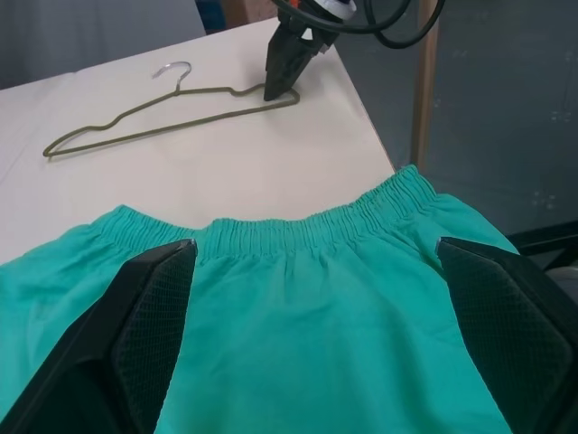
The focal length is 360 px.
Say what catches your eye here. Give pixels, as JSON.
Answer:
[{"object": "thin olive wire hanger", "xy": [135, 136]}]

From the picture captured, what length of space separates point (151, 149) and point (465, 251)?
328 millimetres

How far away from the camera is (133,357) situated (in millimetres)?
64

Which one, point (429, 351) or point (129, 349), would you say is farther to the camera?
point (429, 351)

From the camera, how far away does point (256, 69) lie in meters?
0.42

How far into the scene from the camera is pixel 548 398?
2.37 inches

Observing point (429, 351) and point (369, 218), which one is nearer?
point (429, 351)

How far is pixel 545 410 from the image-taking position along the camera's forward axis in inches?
2.40

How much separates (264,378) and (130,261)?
0.10 m

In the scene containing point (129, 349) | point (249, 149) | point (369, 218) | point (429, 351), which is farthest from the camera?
point (249, 149)

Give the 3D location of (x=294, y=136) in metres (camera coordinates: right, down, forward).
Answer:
(0.004, -0.072, 0.312)

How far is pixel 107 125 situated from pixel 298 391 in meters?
0.38

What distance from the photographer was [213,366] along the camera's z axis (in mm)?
163

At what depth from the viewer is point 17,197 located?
0.35 meters

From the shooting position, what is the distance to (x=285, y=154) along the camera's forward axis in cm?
29.7

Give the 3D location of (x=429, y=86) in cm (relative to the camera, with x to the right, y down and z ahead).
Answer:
(24.5, -23.3, 62.5)

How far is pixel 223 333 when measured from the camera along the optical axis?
0.17 meters

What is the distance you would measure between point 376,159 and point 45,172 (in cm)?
33.9
